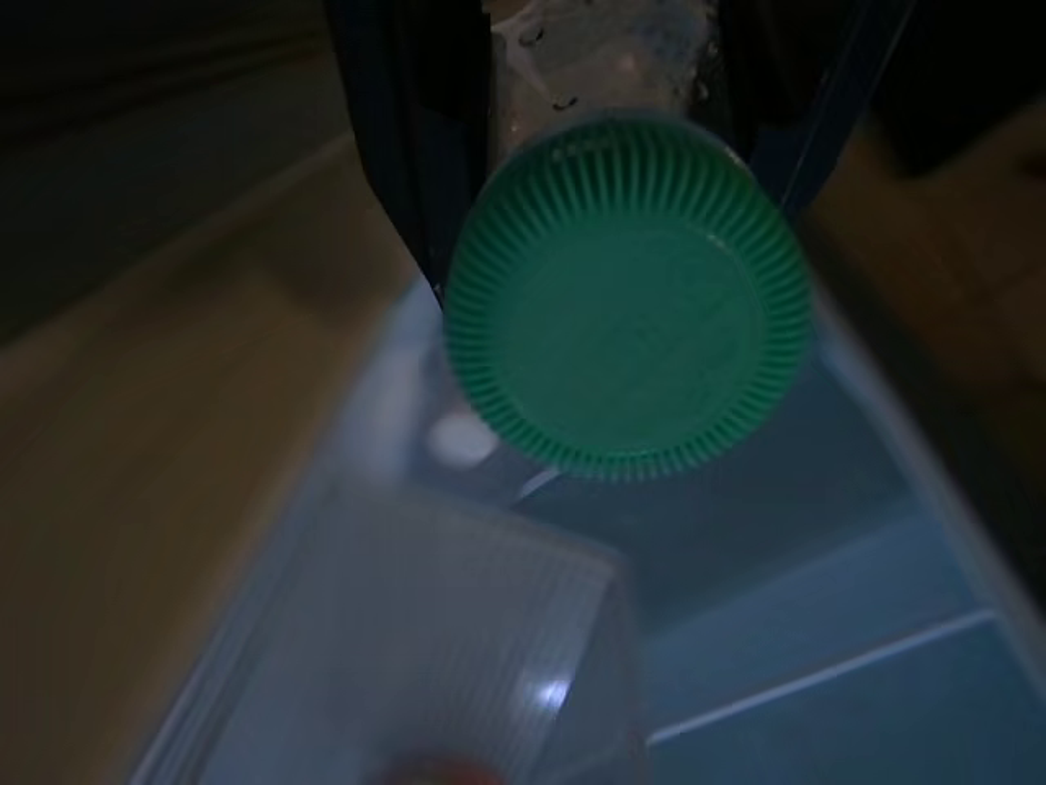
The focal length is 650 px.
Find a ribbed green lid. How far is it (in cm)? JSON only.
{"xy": [626, 327], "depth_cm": 6.5}
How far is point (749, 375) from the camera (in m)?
0.067
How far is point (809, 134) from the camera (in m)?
0.071
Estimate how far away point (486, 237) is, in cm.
6.3
